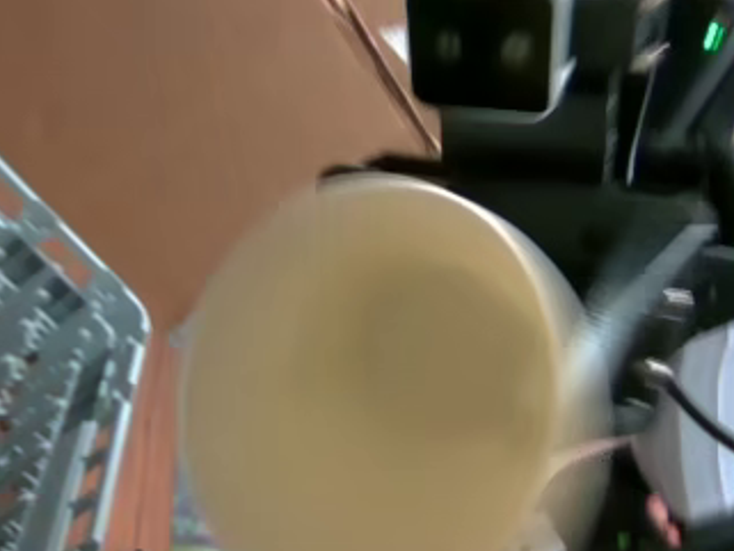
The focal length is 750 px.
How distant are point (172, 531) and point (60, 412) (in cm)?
19.3

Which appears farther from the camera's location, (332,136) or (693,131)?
(332,136)

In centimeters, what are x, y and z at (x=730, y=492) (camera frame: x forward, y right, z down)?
(43.9, 20.5, 12.4)

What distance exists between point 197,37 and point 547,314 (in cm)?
73.3

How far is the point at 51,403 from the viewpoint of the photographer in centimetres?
63.7

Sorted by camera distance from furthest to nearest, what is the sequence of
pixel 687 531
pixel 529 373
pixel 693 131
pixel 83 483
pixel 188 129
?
pixel 188 129, pixel 83 483, pixel 687 531, pixel 693 131, pixel 529 373

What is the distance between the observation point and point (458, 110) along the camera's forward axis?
0.778 ft

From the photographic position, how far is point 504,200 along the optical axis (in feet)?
0.771

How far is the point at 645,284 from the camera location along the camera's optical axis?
211 mm

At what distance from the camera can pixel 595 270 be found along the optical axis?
212 millimetres

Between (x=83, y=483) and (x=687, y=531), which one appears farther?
(x=83, y=483)

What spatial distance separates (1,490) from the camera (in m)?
0.538

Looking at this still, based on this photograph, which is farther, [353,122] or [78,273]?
[353,122]

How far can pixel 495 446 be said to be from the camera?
0.541ft

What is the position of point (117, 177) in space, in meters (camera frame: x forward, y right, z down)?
(0.869, -0.299, -0.118)

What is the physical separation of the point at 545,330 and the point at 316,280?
5.6 centimetres

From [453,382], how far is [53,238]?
2.058 ft

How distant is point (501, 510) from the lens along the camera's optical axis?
15.8 cm

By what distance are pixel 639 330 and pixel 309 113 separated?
2.310 feet

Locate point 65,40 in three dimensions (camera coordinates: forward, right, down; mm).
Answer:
(788, -328, -256)

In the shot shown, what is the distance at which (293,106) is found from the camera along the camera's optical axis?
866 mm

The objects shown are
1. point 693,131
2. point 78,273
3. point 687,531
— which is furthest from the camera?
point 78,273

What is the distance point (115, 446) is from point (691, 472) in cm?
41.4
